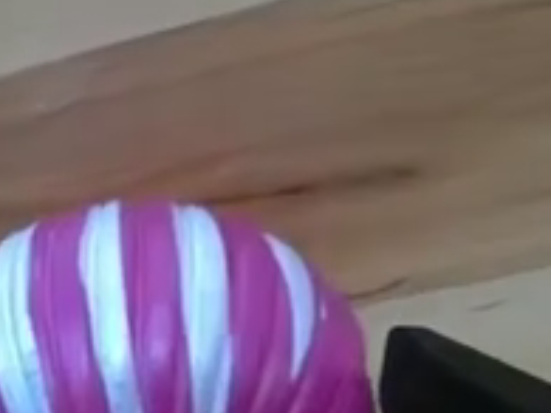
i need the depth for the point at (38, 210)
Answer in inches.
4.5
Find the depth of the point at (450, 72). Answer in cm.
11.0
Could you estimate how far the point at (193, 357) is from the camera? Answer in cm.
8.4
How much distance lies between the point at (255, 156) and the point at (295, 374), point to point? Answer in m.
0.032
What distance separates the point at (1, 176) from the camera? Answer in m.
0.110
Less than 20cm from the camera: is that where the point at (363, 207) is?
Yes.
